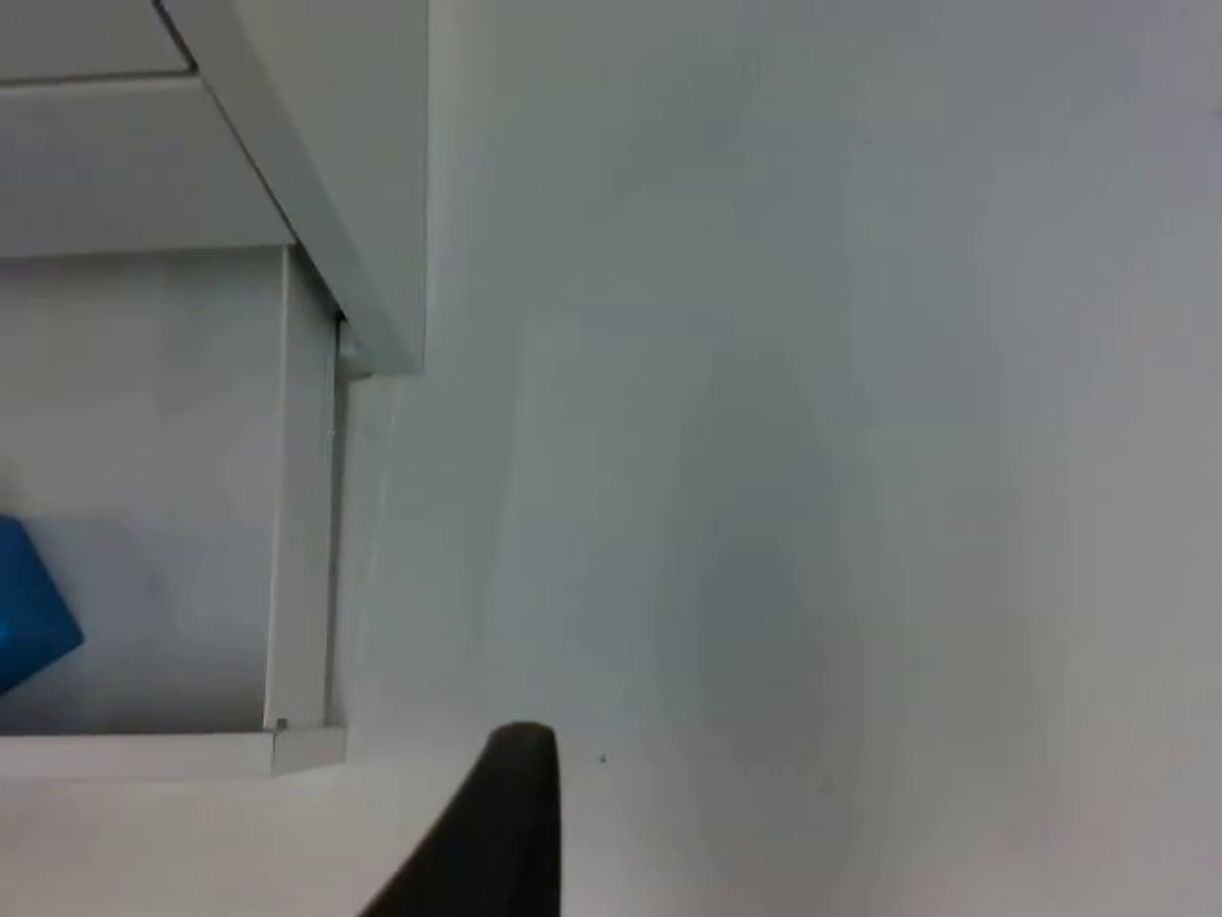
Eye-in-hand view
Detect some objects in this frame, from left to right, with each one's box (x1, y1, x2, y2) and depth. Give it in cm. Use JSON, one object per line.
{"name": "white drawer cabinet", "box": [0, 248, 342, 779], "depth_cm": 43.1}
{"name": "white drawer cabinet", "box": [0, 76, 292, 260], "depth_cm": 30.3}

